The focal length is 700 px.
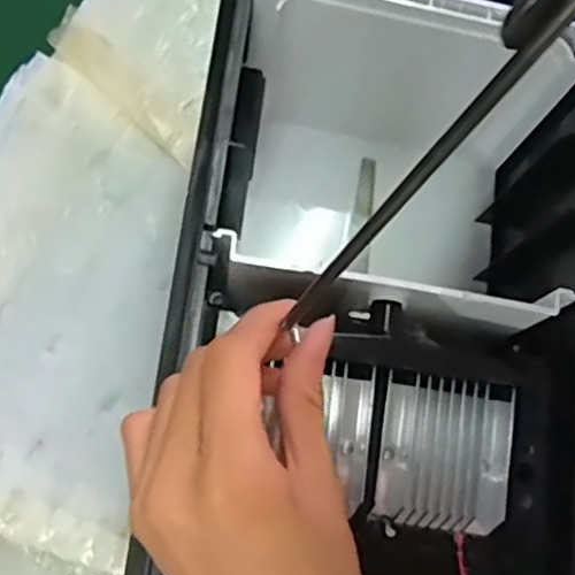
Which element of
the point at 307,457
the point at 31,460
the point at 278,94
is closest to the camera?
the point at 307,457

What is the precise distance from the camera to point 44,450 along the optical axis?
0.423 meters

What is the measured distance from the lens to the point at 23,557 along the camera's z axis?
40.7 cm

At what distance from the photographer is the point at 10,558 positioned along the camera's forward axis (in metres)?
0.406

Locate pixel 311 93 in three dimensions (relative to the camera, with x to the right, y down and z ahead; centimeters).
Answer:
(1.6, -12.7, 47.7)

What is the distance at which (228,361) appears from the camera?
22.7 cm

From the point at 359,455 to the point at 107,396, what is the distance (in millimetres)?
177

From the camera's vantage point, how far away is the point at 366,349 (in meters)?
0.338

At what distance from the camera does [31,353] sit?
1.445 ft

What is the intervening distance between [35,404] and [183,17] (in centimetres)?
29.2

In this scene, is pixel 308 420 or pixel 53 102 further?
pixel 53 102

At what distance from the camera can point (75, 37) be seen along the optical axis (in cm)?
48.7

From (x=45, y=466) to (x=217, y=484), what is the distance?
0.856ft

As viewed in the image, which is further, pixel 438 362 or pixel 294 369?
pixel 438 362

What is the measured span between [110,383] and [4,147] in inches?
6.71

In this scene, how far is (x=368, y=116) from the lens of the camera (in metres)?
0.498

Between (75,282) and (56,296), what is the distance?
0.014 meters

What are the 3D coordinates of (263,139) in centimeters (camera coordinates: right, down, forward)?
(-1.6, -10.4, 50.9)

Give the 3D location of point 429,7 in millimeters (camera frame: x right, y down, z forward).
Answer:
(74, -144, 374)

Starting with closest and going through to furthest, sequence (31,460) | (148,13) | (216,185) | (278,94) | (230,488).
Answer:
(230,488) → (216,185) → (31,460) → (278,94) → (148,13)

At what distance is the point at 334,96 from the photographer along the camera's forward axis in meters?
0.481

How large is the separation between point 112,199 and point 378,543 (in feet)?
0.922

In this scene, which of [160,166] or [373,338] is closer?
[373,338]
